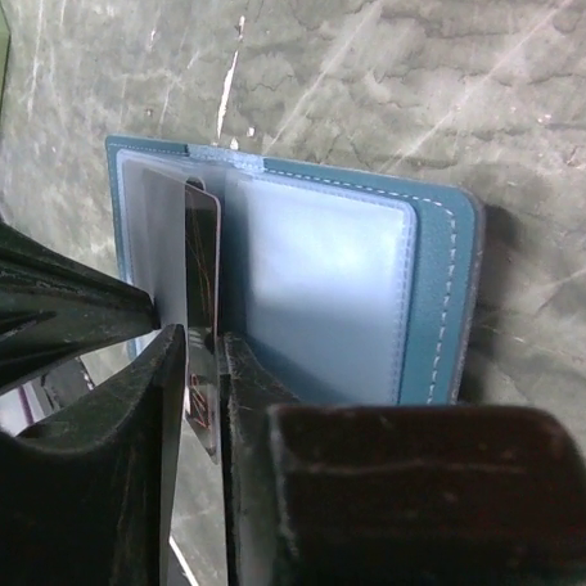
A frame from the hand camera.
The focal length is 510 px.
### For alignment with the card holder at 348,276, what lateral step should the arm take?
(A) 3 cm left
(B) 3 cm right
(B)

### How far does the camera sit from the thin card at 201,206?
(A) 8 cm
(B) 14 cm
(B)

